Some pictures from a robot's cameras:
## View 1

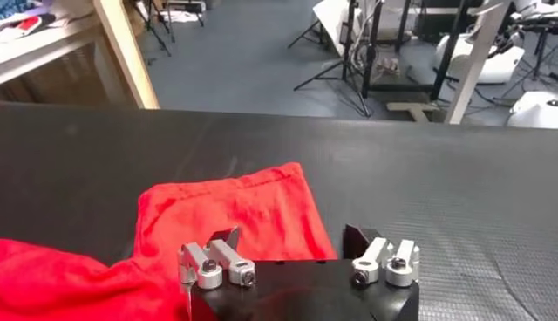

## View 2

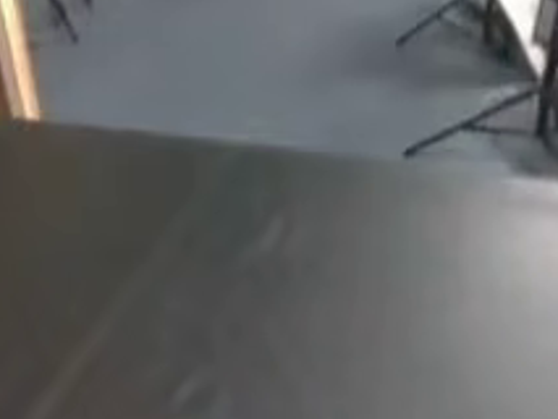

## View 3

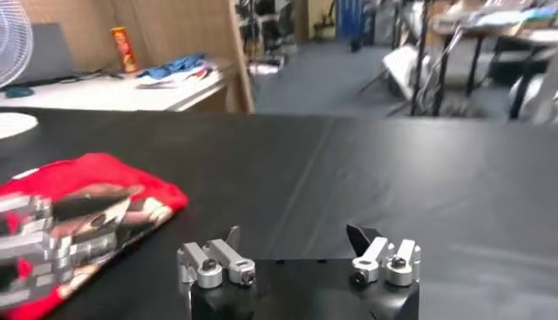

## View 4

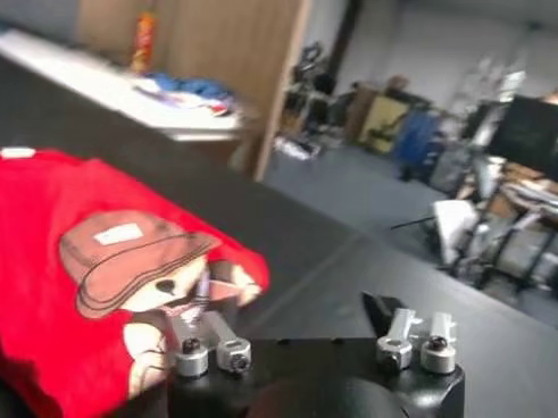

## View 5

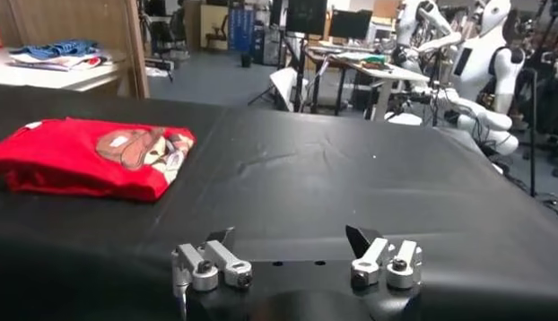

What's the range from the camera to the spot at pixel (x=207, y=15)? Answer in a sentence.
The distance from the camera to the spot at pixel (x=207, y=15) is 6.758 m.

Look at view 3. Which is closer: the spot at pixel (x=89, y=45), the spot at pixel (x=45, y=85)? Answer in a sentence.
Between the spot at pixel (x=89, y=45) and the spot at pixel (x=45, y=85), the one that comes first in depth is the spot at pixel (x=45, y=85).

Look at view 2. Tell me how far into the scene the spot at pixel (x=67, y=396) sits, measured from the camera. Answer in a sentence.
The spot at pixel (x=67, y=396) appears at a camera distance of 0.350 m.

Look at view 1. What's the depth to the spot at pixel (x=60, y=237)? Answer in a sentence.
From the lens, the spot at pixel (x=60, y=237) is about 0.228 m away.

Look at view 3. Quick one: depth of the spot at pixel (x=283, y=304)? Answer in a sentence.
The camera is separated from the spot at pixel (x=283, y=304) by 0.135 m.

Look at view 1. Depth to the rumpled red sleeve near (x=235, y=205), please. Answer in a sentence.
The rumpled red sleeve near (x=235, y=205) sits 0.238 m from the camera.

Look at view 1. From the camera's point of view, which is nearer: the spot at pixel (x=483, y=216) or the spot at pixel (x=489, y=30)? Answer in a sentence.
From the camera's viewpoint, the closer of the spot at pixel (x=483, y=216) and the spot at pixel (x=489, y=30) is the spot at pixel (x=483, y=216).

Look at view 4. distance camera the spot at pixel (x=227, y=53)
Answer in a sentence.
The scene depth at the spot at pixel (x=227, y=53) is 1.527 m.

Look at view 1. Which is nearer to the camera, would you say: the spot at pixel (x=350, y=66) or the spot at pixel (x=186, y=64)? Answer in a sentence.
Of the spot at pixel (x=350, y=66) and the spot at pixel (x=186, y=64), nearest the camera position is the spot at pixel (x=350, y=66).

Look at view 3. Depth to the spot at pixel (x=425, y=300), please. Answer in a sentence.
From where the picture was taken, the spot at pixel (x=425, y=300) is about 0.270 m away.

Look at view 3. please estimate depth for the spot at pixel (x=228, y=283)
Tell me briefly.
The depth of the spot at pixel (x=228, y=283) is 0.150 m.

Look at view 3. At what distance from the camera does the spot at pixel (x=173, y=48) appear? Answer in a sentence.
Along the camera's viewing axis, the spot at pixel (x=173, y=48) is 1.478 m out.

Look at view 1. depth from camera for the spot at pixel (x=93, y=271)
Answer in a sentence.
Measured from the camera, the spot at pixel (x=93, y=271) is 0.190 m away.

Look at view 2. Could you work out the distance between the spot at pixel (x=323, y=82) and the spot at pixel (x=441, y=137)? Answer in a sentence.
Between the spot at pixel (x=323, y=82) and the spot at pixel (x=441, y=137), the distance is 0.677 m.

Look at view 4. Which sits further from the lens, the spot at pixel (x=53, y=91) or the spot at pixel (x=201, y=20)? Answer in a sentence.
Depth comparison of the spot at pixel (x=201, y=20) and the spot at pixel (x=53, y=91): the farther is the spot at pixel (x=201, y=20).

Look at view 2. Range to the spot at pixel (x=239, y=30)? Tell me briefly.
The depth of the spot at pixel (x=239, y=30) is 3.435 m.

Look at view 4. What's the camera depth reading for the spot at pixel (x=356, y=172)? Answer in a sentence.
Along the camera's viewing axis, the spot at pixel (x=356, y=172) is 4.096 m out.

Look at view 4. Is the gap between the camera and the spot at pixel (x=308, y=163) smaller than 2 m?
no

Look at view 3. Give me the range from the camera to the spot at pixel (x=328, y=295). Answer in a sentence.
The estimated depth of the spot at pixel (x=328, y=295) from the camera is 0.140 m.

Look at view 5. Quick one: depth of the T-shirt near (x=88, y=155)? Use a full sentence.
The camera's distance to the T-shirt near (x=88, y=155) comes out to 0.419 m.

